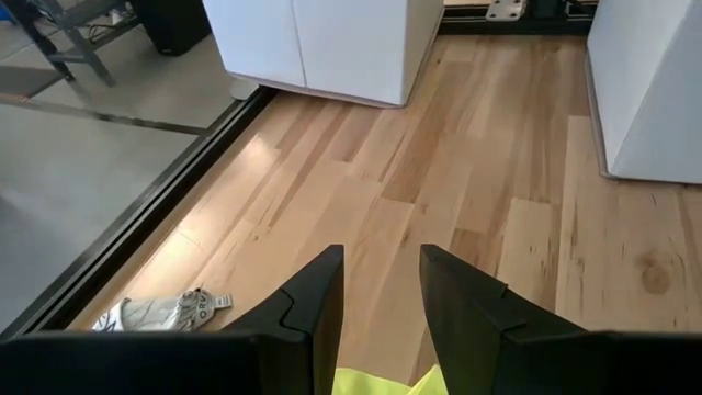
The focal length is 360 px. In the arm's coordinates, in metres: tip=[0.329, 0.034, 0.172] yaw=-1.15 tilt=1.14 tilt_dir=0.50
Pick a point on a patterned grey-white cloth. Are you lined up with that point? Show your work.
Patterned grey-white cloth: at (154, 313)
Where the gripper would land if lowered vertically: below the image
Error right in the image ≈ -0.231 m
Error up in the image ≈ 0.093 m
Image right, in the arm's axes = (cos(yaw), sin(yaw)) = (cos(-1.15), sin(-1.15)) = (0.408, -0.913)
Image up, in the arm's axes = (-sin(yaw), cos(yaw)) = (0.913, 0.408)
Move = error right · image right + error up · image up = -0.231 · (0.408, -0.913) + 0.093 · (0.913, 0.408) = (-0.009, 0.249) m
Target = tip + move = (0.329, 0.034) + (-0.009, 0.249) = (0.320, 0.283) m
Length of the move = √((-0.009)² + 0.249²) = 0.249 m
Lined up (within 0.02 m)? 0.249 ≥ 0.02, so no
